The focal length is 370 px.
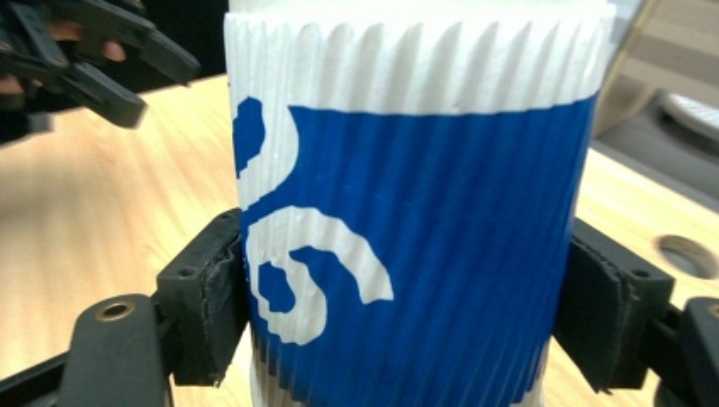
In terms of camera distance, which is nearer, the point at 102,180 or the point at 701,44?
the point at 102,180

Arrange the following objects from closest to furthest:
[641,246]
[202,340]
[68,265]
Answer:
[202,340] < [68,265] < [641,246]

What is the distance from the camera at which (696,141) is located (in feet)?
5.140

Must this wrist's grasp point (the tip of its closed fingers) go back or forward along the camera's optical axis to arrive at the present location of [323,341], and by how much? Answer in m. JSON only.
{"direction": "back", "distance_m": 0.052}

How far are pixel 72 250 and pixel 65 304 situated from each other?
5.6 centimetres

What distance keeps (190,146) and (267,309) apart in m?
0.393

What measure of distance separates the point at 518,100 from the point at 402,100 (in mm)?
15

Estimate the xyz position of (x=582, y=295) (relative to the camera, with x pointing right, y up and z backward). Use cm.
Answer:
(4.4, -1.8, -7.2)

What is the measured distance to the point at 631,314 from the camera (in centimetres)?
6.3

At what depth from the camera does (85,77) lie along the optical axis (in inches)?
8.28

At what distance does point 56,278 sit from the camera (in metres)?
0.280

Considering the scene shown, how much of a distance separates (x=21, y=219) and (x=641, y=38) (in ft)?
5.276

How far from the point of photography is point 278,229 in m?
0.059

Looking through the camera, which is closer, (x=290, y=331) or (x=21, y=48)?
(x=290, y=331)

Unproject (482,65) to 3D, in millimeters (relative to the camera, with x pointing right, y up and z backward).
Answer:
(15, 17, -44)

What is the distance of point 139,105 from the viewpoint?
0.733ft

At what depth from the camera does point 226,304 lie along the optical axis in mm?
72

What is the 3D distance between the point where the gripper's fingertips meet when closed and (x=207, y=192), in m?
0.292

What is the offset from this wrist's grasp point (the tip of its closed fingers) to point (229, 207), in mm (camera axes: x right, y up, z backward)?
(-129, 2, -232)

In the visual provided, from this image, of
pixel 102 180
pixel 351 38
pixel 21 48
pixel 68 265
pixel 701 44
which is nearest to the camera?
pixel 351 38

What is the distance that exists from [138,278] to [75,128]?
10.40 inches

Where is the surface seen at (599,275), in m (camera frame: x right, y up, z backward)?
(0.044, -0.013, -0.067)

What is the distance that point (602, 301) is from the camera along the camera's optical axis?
2.62 inches

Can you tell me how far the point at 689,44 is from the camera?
1122mm

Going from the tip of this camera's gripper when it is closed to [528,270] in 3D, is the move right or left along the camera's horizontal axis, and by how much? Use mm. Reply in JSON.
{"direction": "right", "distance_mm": 18}

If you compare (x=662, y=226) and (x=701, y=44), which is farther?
(x=701, y=44)

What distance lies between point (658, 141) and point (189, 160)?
1877 mm
